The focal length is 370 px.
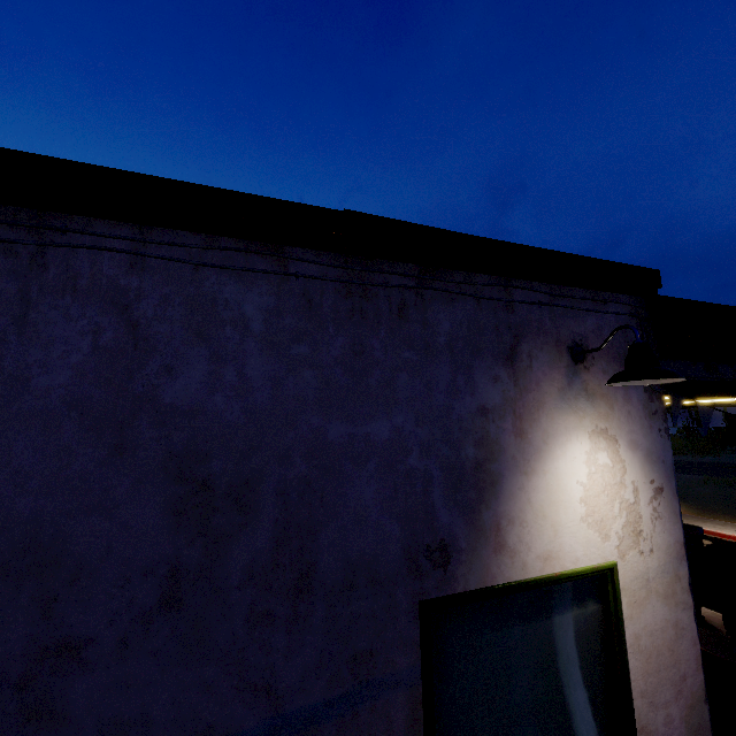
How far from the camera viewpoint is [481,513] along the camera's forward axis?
2.57m

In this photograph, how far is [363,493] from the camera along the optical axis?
2303mm

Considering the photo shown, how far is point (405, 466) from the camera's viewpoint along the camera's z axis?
2426 mm

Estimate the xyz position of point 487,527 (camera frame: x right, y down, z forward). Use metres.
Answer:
(0.83, 1.11, 2.57)

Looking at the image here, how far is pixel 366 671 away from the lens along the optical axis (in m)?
2.15

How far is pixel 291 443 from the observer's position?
220 cm

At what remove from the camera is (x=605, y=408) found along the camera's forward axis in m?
3.13

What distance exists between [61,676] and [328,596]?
1262 millimetres

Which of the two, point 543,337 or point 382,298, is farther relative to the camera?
point 543,337

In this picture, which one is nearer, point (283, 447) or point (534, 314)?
point (283, 447)

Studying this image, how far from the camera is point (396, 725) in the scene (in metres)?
2.16

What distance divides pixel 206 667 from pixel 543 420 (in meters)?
2.67

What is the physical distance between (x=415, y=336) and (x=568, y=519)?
185 cm

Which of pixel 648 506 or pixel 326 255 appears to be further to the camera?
pixel 648 506

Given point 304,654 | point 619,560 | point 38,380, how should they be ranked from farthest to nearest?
1. point 619,560
2. point 304,654
3. point 38,380

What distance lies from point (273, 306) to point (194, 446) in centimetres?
93

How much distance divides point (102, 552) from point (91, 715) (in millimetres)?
712

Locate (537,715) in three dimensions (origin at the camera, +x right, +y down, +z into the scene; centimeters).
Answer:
(117, 241, 254)

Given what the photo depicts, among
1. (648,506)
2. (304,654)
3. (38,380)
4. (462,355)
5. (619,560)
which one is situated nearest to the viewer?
(38,380)

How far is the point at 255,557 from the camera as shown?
6.69 feet

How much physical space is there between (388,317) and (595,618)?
2.80 m

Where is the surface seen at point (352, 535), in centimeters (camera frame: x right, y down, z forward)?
(-9, 102, 224)

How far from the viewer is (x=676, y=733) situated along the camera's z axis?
113 inches
